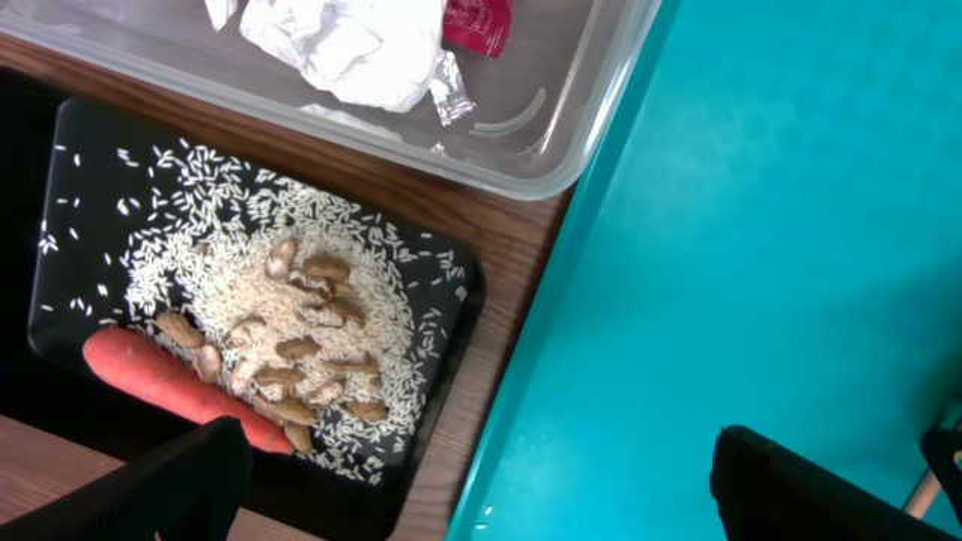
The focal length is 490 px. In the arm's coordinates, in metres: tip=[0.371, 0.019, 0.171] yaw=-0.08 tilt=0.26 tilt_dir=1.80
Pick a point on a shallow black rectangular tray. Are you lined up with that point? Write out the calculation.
Shallow black rectangular tray: pixel (54, 397)
Where the gripper would land: (508, 267)
Gap right in the picture ≈ -0.278 m
Gap up in the picture ≈ -0.085 m
Picture right, in the arm's axes = (cos(yaw), sin(yaw)) = (cos(-0.08), sin(-0.08)) = (0.997, -0.080)
Picture up, in the arm's axes = (-sin(yaw), cos(yaw)) = (0.080, 0.997)
Move = gap right * picture right + gap up * picture up = -0.278 * (0.997, -0.080) + (-0.085) * (0.080, 0.997) = (-0.284, -0.063) m
Goal = tip + move = (0.371, 0.019) + (-0.284, -0.063) = (0.087, -0.044) m
Length of the move = sqrt((-0.284)^2 + (-0.063)^2) = 0.291 m
Lined up (within 0.02 m)? 0.291 >= 0.02, so no
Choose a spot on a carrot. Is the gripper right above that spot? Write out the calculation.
Carrot: pixel (128, 361)
Where the gripper would land: (508, 267)
Gap right in the picture ≈ -0.216 m
Gap up in the picture ≈ -0.055 m
Picture right, in the arm's axes = (cos(yaw), sin(yaw)) = (cos(-0.08), sin(-0.08)) = (0.997, -0.080)
Picture up, in the arm's axes = (-sin(yaw), cos(yaw)) = (0.080, 0.997)
Move = gap right * picture right + gap up * picture up = -0.216 * (0.997, -0.080) + (-0.055) * (0.080, 0.997) = (-0.220, -0.038) m
Goal = tip + move = (0.371, 0.019) + (-0.220, -0.038) = (0.151, -0.019) m
Length of the move = sqrt((-0.220)^2 + (-0.038)^2) = 0.223 m
Lined up (within 0.02 m)? 0.223 >= 0.02, so no
